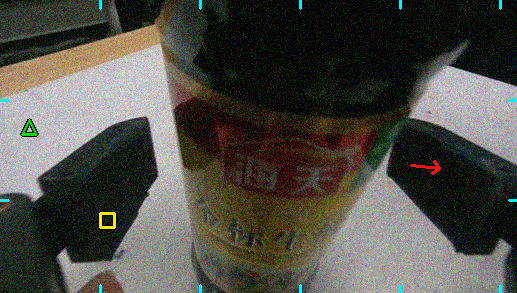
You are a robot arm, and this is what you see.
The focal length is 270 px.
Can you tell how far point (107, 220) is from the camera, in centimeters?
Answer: Roughly 6.7 cm from the viewpoint.
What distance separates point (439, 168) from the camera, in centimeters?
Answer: It's 7.6 cm away.
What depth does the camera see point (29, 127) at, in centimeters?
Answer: Looks like 21.9 cm.
